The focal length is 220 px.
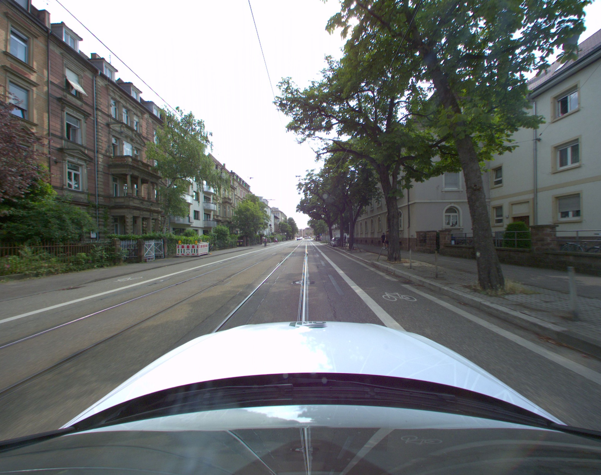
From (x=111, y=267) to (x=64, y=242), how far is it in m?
3.40

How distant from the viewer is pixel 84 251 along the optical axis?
12404 millimetres

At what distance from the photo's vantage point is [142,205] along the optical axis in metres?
20.8

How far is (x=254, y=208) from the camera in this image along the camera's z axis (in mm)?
46090

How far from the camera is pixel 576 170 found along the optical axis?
40.6 feet

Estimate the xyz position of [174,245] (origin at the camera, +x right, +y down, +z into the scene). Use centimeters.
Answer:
(-1105, 74, 1909)

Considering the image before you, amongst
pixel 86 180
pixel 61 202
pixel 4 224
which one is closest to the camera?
pixel 4 224

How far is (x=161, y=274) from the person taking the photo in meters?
10.3

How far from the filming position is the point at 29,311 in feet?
16.8

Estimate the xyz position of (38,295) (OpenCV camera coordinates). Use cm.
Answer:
(-814, 179, 688)

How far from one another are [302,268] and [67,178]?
18525 millimetres

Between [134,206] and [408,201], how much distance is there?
23932 millimetres

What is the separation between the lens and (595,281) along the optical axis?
6.12m

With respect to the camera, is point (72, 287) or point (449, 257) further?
point (449, 257)

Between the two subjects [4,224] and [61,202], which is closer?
[4,224]

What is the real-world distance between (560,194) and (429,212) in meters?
6.98

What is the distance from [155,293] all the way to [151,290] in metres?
0.78

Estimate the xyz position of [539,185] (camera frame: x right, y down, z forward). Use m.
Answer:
(14.97, -3.17, 14.34)

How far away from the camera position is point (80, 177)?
17320 mm

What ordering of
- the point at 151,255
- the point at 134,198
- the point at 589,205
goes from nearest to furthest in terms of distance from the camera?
the point at 589,205
the point at 151,255
the point at 134,198

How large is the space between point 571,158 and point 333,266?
15294 mm

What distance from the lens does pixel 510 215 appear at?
16316 mm

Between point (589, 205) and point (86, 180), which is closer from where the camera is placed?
point (589, 205)
